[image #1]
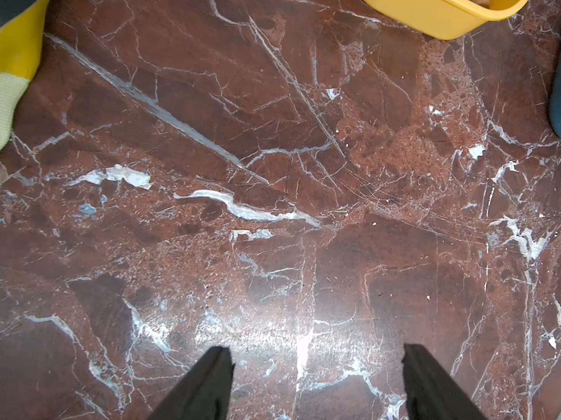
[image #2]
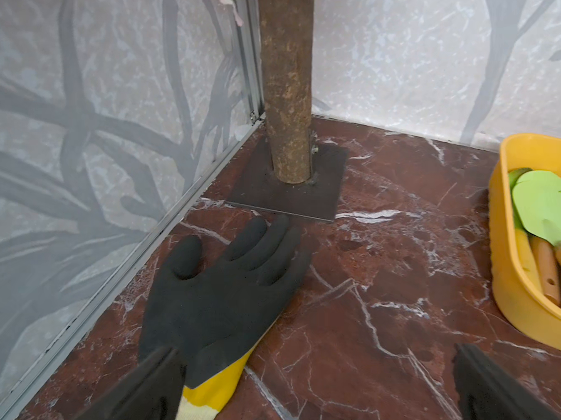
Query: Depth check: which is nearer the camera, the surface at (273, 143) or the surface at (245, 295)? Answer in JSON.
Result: {"result": "surface at (245, 295)"}
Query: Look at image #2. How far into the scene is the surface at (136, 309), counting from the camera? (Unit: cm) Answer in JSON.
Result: {"result_cm": 29.9}
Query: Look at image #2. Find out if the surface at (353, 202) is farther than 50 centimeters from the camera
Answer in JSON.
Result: {"result": false}
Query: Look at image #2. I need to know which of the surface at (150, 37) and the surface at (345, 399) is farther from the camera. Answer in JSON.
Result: {"result": "surface at (150, 37)"}
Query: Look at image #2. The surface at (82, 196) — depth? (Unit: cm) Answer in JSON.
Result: {"result_cm": 32.8}
